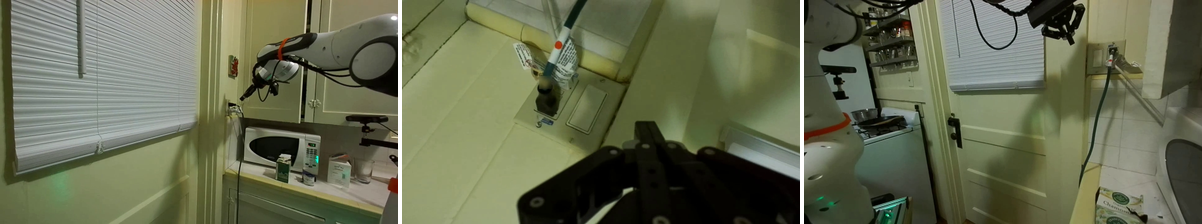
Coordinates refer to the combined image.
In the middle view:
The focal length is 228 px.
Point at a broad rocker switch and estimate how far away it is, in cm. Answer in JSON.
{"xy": [588, 109], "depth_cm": 30.0}
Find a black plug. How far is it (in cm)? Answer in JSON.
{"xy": [547, 104], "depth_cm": 26.8}
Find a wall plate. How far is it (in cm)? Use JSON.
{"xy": [604, 121], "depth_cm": 29.6}
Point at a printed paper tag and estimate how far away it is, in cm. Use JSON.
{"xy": [566, 62], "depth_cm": 25.0}
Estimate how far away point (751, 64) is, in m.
0.501
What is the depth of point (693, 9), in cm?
38.3
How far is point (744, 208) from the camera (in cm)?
7.5
